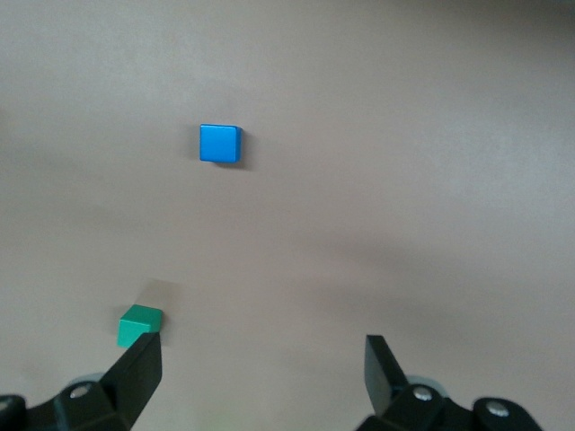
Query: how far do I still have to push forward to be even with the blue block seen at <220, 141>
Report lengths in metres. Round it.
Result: About 0.33 m along the axis.
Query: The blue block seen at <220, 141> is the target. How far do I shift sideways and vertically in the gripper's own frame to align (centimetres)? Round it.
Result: Go 8 cm left and 13 cm up.
